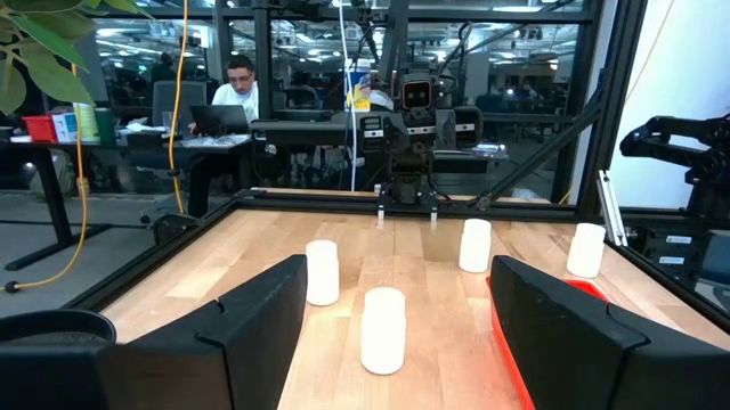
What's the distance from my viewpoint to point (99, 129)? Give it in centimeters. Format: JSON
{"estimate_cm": 227.1}

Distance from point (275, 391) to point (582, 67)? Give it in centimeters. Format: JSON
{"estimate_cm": 428.1}

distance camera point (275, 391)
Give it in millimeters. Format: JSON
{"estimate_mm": 71}

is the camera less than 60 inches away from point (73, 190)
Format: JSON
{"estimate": false}

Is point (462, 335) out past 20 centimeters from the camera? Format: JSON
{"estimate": true}

